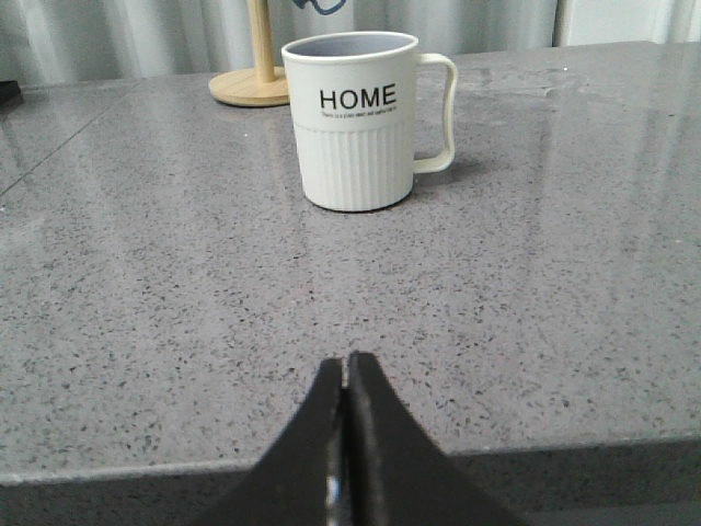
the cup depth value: 0.299m
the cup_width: 0.103m
